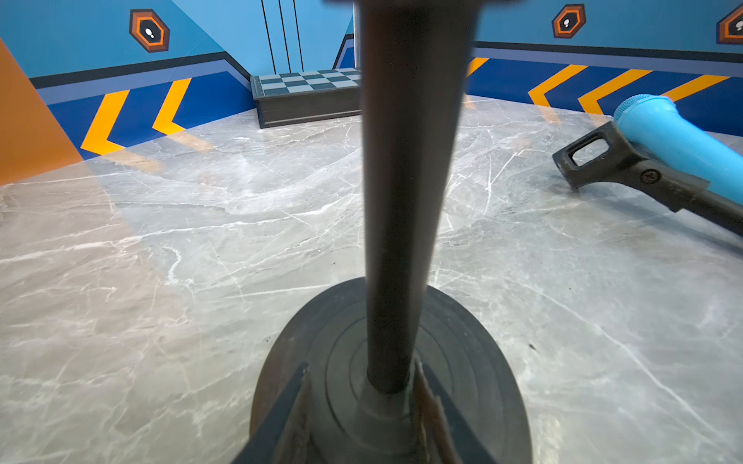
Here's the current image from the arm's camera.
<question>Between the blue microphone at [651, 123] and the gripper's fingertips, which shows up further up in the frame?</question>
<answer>The blue microphone at [651, 123].</answer>
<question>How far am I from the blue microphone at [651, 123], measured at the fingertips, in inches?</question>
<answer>15.9in.</answer>
